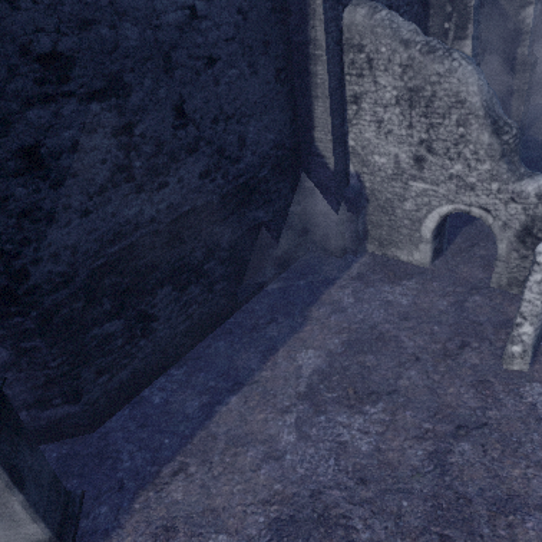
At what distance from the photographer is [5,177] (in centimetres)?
518

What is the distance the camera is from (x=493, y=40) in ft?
45.5

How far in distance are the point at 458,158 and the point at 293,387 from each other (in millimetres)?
4727

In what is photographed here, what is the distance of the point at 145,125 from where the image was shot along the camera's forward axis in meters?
6.43

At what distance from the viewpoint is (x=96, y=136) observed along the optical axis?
592 cm

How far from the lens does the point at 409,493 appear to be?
5242 millimetres

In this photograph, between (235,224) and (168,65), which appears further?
(235,224)

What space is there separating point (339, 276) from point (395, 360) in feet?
9.06

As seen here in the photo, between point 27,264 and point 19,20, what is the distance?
8.59 feet

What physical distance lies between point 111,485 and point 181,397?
165cm

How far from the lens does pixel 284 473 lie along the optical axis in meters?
5.71

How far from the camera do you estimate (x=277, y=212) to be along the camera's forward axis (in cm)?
932

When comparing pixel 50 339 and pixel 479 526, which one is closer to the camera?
pixel 479 526

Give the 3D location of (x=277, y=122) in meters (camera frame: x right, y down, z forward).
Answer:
(0.12, -2.70, 8.67)

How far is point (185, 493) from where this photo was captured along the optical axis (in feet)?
18.6

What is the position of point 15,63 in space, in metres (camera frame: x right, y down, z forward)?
(-2.73, -2.18, 5.05)

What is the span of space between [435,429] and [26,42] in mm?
6670

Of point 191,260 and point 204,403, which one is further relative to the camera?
point 191,260

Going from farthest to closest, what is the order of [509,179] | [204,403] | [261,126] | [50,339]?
[261,126] > [509,179] > [204,403] > [50,339]

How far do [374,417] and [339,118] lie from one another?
18.2ft

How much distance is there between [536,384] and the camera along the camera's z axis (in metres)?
6.36

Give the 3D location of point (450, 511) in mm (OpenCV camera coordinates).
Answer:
(2029, 2719, 4995)

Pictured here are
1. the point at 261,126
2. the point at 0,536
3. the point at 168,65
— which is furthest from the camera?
the point at 261,126
